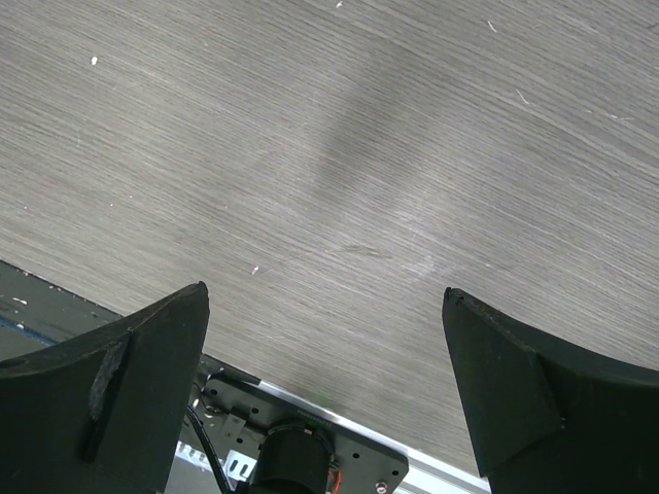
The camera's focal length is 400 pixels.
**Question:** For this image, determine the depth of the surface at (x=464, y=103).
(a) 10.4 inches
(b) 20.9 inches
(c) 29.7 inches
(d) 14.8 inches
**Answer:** a

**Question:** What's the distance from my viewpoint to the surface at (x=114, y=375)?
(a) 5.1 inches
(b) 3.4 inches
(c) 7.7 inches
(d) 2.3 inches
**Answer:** b

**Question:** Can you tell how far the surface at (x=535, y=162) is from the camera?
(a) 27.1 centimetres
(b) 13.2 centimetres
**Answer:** a

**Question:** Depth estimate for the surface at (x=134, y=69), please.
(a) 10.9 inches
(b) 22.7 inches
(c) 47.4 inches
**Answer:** a

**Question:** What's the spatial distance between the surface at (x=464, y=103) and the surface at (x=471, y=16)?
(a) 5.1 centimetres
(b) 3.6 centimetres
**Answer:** a

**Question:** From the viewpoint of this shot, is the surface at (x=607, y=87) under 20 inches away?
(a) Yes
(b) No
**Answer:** a

